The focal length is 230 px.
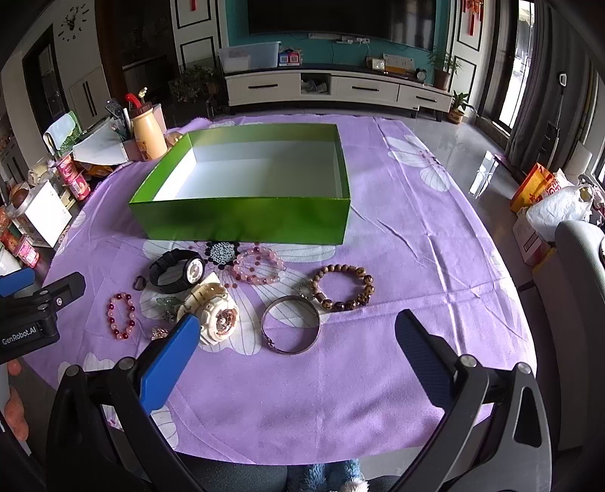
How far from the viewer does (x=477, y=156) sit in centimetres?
146.5

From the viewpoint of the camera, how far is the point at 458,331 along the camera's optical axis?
0.680ft

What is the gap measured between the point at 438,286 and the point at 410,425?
165 millimetres

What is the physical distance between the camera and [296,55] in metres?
1.435

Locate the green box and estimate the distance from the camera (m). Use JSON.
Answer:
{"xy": [242, 223], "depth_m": 0.264}

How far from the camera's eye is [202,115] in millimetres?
1538

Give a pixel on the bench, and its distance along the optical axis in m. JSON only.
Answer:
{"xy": [416, 265], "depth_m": 0.267}

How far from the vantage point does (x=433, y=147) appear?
1461mm

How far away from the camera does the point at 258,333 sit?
0.222m

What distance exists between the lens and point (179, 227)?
27.4 cm

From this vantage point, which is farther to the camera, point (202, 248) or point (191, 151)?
point (191, 151)

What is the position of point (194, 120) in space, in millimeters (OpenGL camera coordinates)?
(-304, 367, -559)

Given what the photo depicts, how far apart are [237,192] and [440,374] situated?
0.354 m

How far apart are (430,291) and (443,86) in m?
2.477

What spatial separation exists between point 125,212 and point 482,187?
5.936ft

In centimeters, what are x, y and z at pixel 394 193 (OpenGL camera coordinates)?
(15.7, 8.6, -35.3)

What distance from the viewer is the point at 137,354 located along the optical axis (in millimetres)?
195

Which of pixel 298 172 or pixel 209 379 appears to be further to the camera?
pixel 298 172
